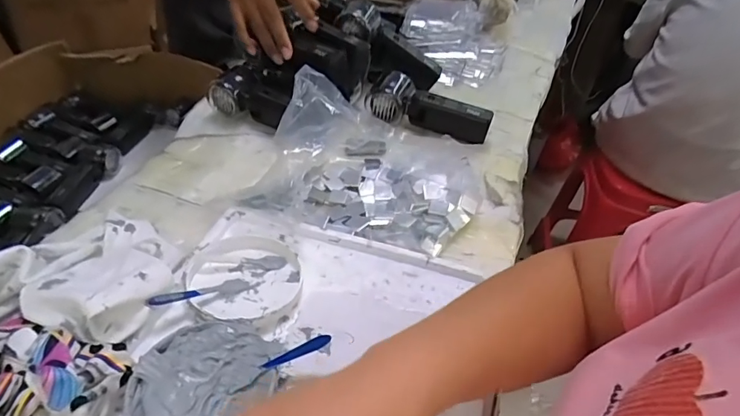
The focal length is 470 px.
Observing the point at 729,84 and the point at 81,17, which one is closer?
the point at 729,84

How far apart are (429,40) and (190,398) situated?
0.643 m

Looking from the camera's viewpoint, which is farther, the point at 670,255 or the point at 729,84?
the point at 729,84

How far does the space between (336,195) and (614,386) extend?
359mm

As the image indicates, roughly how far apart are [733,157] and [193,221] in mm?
983

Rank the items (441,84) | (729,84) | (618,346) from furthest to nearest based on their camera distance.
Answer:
(729,84) > (441,84) > (618,346)

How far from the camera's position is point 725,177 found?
94.6cm

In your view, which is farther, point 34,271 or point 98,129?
point 98,129

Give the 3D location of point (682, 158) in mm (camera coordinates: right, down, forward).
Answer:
(633, -100, 955)

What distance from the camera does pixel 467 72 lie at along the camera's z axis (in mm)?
734

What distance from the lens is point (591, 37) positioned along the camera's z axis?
4.786 feet

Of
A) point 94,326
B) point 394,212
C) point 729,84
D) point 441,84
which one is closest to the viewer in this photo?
point 94,326

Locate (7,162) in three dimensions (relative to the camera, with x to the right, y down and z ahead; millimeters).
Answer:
(-647, -81, 853)

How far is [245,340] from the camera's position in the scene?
1.209 feet

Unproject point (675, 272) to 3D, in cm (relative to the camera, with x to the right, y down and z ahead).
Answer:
(17.7, 3.7, 27.3)

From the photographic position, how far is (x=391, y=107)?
0.629 meters

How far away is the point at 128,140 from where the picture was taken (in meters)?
1.047

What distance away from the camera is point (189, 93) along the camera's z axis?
103.0 cm

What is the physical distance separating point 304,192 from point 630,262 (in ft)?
1.152

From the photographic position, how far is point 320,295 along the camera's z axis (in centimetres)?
42.5

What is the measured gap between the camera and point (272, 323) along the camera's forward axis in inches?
15.30

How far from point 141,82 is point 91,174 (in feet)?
0.855

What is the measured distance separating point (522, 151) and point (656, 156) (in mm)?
523
